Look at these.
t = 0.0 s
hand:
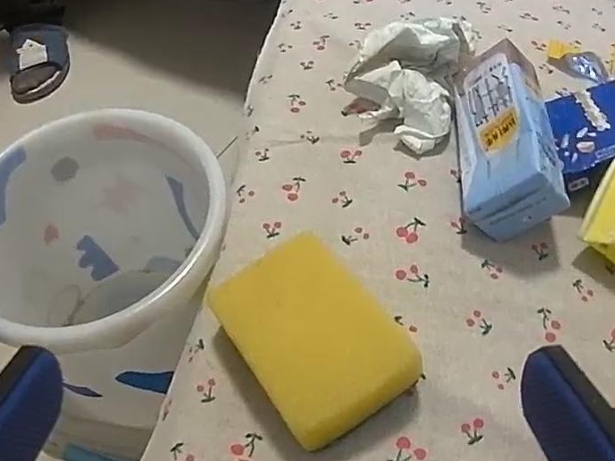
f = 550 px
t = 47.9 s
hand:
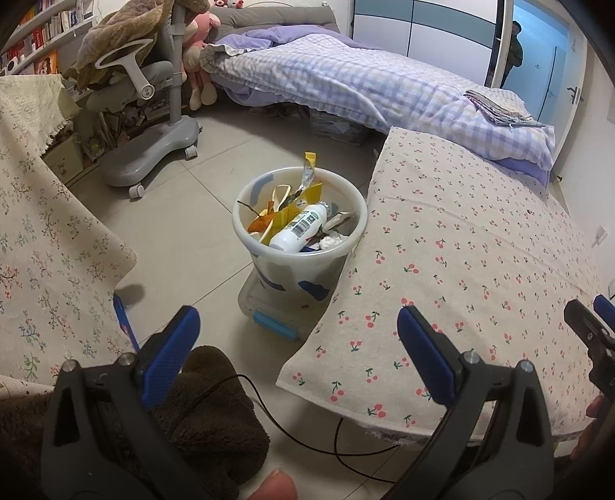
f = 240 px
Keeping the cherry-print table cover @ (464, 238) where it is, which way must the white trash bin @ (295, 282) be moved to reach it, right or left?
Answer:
Right.
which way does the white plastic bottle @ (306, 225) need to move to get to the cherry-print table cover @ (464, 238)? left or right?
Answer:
Right.
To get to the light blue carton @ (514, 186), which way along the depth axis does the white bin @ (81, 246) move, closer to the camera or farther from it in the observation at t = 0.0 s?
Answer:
Closer.
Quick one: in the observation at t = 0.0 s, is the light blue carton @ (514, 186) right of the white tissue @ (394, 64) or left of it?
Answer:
Right.
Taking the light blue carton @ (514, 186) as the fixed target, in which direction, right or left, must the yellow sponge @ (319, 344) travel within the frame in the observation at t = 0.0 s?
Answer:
Right.
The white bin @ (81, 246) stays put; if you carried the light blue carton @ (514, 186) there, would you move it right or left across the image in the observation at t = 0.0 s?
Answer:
Left.
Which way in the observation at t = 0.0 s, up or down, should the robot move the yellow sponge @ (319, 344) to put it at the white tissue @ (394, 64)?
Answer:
Up.
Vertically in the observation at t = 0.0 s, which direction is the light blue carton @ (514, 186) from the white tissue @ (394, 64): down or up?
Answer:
Down.
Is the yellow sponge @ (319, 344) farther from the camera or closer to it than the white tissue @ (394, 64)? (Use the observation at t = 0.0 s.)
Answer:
Closer.
